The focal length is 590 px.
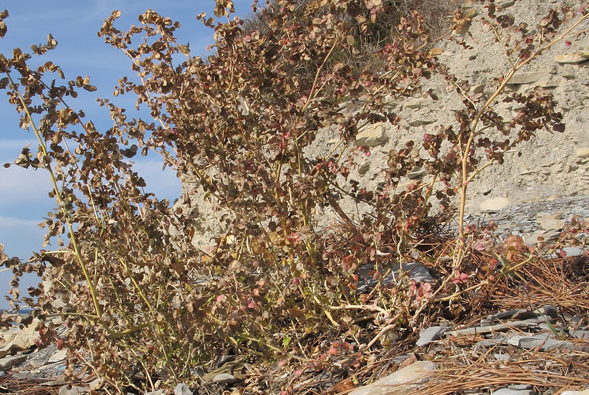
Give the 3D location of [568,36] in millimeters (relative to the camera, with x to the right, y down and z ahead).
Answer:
(3944, -2306, 8600)

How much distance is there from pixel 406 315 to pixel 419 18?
169cm

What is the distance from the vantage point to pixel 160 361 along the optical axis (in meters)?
3.35

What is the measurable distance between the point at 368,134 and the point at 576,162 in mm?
2818

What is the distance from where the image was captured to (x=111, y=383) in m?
3.19

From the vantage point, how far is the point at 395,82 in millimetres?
3516

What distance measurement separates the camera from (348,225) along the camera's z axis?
3.62 m

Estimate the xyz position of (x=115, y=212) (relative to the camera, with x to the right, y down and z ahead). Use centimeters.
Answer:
(-102, 8, 333)

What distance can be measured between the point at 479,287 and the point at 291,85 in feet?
4.87

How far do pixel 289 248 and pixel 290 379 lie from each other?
672 millimetres

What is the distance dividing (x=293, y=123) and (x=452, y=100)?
6.36 meters

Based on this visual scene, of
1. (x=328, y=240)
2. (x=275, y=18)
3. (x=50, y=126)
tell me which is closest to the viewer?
(x=50, y=126)

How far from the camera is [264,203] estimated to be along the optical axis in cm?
306

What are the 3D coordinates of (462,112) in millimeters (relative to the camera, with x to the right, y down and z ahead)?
(904, -455, 3194)

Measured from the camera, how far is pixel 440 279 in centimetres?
357

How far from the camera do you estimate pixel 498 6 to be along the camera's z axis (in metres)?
9.22

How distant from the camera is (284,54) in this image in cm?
360

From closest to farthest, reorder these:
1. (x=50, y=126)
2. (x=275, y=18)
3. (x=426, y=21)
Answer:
(x=50, y=126)
(x=275, y=18)
(x=426, y=21)

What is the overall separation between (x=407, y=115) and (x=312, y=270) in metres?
6.24

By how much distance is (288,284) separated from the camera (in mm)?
3166

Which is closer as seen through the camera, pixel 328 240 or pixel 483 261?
pixel 483 261

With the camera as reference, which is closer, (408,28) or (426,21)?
(408,28)
